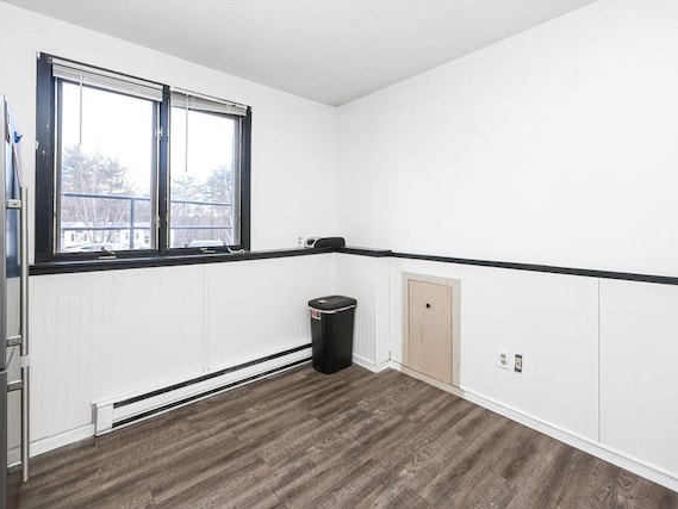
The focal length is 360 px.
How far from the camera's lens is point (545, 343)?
2.29 m

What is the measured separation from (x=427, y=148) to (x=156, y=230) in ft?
7.47

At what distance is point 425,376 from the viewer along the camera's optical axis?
9.94 ft

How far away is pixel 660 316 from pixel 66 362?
3.42 metres

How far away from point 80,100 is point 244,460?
2.53m

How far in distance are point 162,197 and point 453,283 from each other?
2.35 m

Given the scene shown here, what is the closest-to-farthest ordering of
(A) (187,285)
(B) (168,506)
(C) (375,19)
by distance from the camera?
(B) (168,506) < (C) (375,19) < (A) (187,285)

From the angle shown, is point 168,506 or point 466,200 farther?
point 466,200

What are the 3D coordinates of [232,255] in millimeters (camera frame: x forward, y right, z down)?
(2954, -855, 10)

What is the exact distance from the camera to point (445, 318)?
2.89m

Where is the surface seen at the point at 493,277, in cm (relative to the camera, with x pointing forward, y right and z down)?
(256, 112, 16)

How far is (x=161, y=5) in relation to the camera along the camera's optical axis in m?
2.18

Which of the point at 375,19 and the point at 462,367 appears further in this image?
the point at 462,367

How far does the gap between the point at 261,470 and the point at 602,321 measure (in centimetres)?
212

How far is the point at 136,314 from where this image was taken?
2.53m

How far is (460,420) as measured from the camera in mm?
2462

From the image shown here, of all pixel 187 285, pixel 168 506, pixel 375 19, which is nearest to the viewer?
pixel 168 506

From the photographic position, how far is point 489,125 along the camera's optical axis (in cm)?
260

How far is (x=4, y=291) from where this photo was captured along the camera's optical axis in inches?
44.2

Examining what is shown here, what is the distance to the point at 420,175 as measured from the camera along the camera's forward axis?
3.10 meters

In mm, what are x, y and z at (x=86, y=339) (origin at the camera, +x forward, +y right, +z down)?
(2343, -1600, 538)

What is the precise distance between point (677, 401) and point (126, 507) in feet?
9.16
